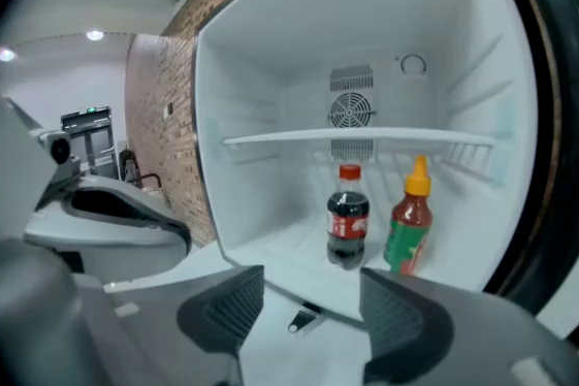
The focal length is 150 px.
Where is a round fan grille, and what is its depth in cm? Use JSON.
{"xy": [350, 110], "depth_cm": 27.4}
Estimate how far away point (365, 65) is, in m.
0.238
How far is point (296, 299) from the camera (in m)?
0.240
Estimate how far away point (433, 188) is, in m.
0.242
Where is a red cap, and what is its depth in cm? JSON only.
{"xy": [350, 171], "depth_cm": 19.0}
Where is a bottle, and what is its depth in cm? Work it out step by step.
Pixel: (347, 204)
Endpoints: (329, 217), (367, 217)
Size in pixels = 367 - 329 = 38 px
Actual size: about 5.1 cm
Depth = focal length * actual size / size in pixels = 150 * 5.1 / 38 = 20.1 cm
